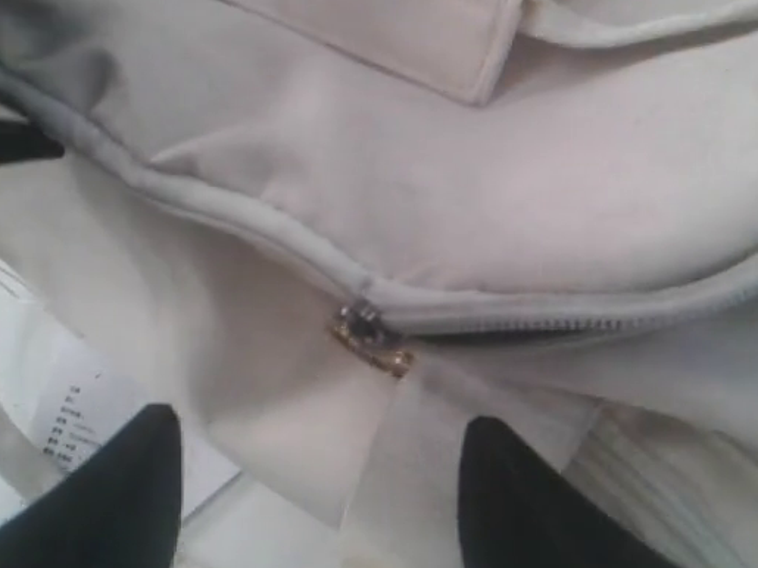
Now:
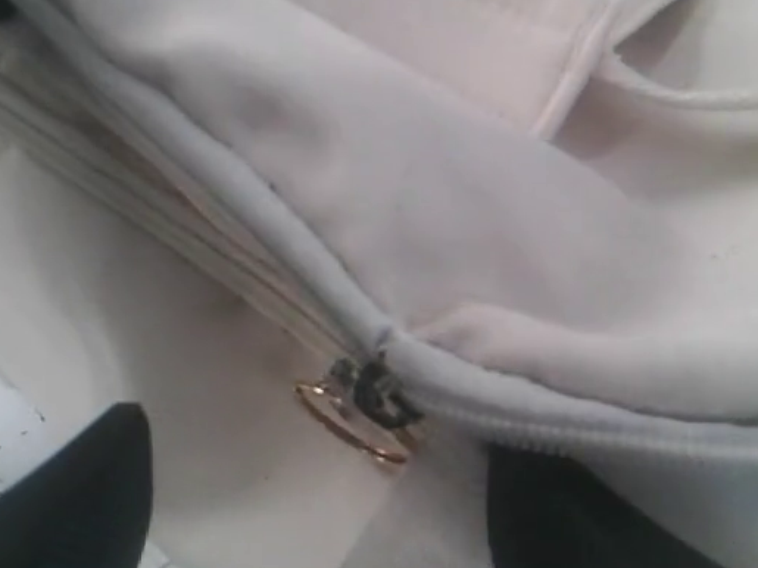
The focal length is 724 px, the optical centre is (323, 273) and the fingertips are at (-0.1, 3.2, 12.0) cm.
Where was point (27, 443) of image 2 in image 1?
[102, 383]
